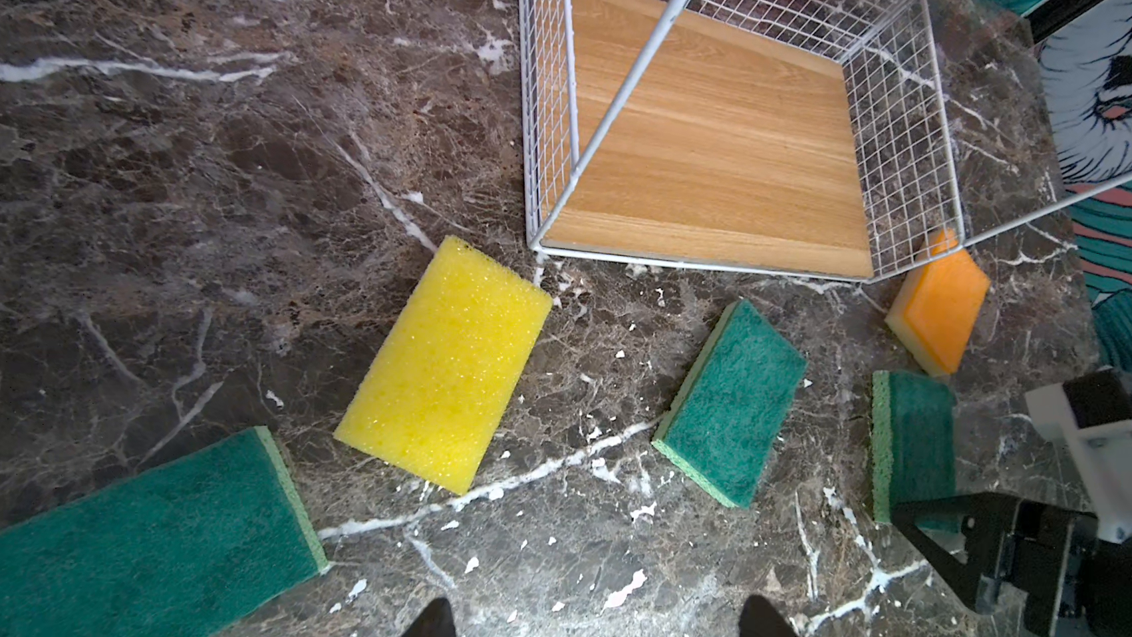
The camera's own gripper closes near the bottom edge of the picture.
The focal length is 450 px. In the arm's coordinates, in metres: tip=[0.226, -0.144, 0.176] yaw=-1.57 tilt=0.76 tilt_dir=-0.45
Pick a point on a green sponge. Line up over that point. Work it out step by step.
Green sponge: pixel (116, 579)
Going straight down, the gripper lands at: (471, 526)
Error right in the image ≈ -0.139 m
Error up in the image ≈ -0.010 m
Image right, in the arm's axes = (cos(yaw), sin(yaw)) = (cos(-1.57), sin(-1.57)) = (0.001, -1.000)
Image up, in the arm's axes = (-sin(yaw), cos(yaw)) = (1.000, 0.001)
Move = error right × image right + error up × image up = -0.139 × (0.001, -1.000) + (-0.010) × (1.000, 0.001) = (-0.010, 0.139) m
Goal = tip + move = (0.226, -0.144) + (-0.010, 0.139) = (0.216, -0.005) m
Distance to move = √((-0.010)² + 0.139²) = 0.139 m
Lined up already (within 0.02 m)? 0.139 ≥ 0.02, so no
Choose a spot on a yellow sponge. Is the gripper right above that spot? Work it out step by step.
Yellow sponge: pixel (426, 409)
Going straight down, the gripper lands at: (471, 526)
Error right in the image ≈ -0.028 m
Error up in the image ≈ 0.057 m
Image right, in the arm's axes = (cos(yaw), sin(yaw)) = (cos(-1.57), sin(-1.57)) = (0.001, -1.000)
Image up, in the arm's axes = (-sin(yaw), cos(yaw)) = (1.000, 0.001)
Move = error right × image right + error up × image up = -0.028 × (0.001, -1.000) + 0.057 × (1.000, 0.001) = (0.057, 0.028) m
Goal = tip + move = (0.226, -0.144) + (0.057, 0.028) = (0.283, -0.116) m
Distance to move = √(0.057² + 0.028²) = 0.064 m
Lined up (within 0.02 m)? 0.064 ≥ 0.02, so no
